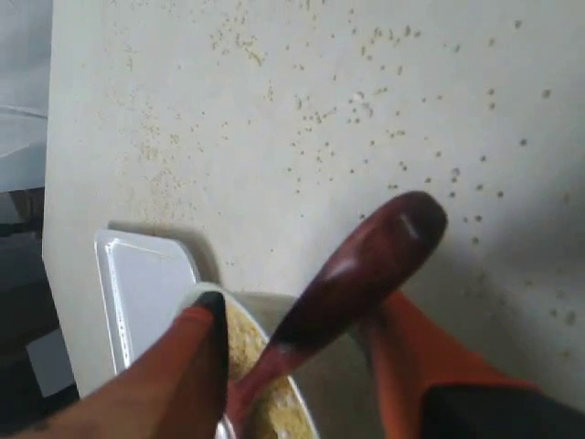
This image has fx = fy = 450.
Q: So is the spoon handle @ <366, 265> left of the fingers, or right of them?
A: Right
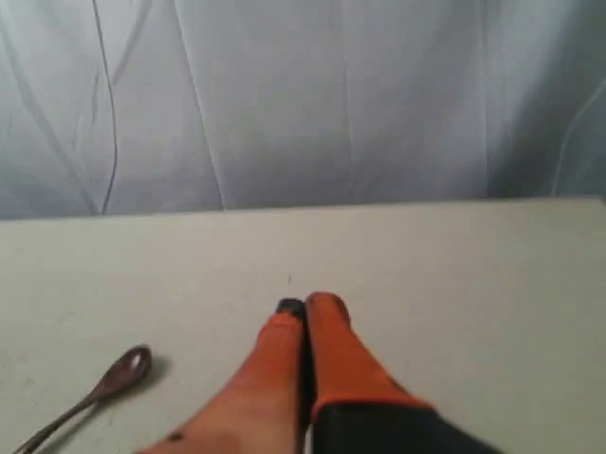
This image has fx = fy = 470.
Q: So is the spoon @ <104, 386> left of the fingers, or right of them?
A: Left
